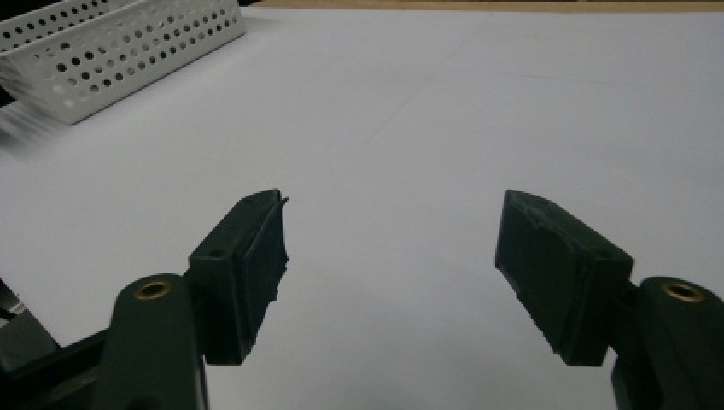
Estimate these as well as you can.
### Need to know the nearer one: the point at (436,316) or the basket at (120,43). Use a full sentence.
The nearer to the camera, of the point at (436,316) and the basket at (120,43), is the point at (436,316).

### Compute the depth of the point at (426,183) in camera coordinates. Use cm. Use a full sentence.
Measured from the camera, the point at (426,183) is 23.3 centimetres away.

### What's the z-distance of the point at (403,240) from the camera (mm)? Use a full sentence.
The distance from the camera to the point at (403,240) is 202 millimetres.

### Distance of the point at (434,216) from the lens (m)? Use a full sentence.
The distance between the lens and the point at (434,216) is 0.212 metres.

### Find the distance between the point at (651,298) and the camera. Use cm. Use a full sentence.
In this image, the depth of the point at (651,298) is roughly 6.1 centimetres.

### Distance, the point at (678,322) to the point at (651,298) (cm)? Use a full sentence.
distance from the point at (678,322) to the point at (651,298) is roughly 0.5 centimetres

